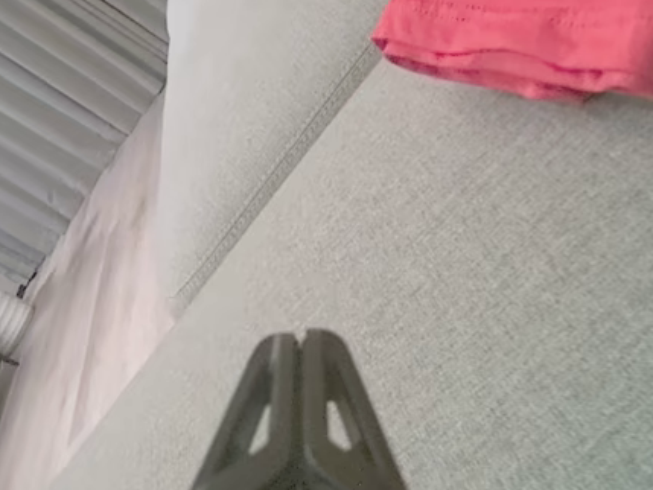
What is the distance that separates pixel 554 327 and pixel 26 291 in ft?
14.10

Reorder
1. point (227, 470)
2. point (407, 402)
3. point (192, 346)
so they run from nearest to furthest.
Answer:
1. point (227, 470)
2. point (407, 402)
3. point (192, 346)

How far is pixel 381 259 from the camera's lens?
0.28m

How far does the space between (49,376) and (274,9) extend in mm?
2153

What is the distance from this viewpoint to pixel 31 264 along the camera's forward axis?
164.42 inches

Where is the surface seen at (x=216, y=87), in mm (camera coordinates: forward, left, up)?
(755, 110, 156)

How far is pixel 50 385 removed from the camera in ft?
7.96

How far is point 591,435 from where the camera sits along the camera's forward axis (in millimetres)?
171

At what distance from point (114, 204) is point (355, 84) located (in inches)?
107.58

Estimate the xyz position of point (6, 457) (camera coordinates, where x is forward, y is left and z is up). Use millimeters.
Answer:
(2445, 1083, -719)

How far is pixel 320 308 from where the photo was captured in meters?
0.30

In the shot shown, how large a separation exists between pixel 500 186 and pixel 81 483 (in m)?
0.33

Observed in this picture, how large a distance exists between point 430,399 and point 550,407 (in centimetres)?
4.1

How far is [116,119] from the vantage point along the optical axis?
385.8 cm

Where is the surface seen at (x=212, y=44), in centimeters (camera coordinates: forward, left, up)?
(88.0, 13.3, 23.1)

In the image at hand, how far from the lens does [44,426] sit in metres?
2.23

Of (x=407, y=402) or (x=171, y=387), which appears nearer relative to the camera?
(x=407, y=402)

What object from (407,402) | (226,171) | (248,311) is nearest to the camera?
(407,402)

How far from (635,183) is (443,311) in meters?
0.07

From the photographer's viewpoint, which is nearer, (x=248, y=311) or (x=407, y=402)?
(x=407, y=402)

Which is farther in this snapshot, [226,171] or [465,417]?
[226,171]

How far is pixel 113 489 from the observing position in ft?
1.23

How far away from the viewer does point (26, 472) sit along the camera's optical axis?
7.004 ft
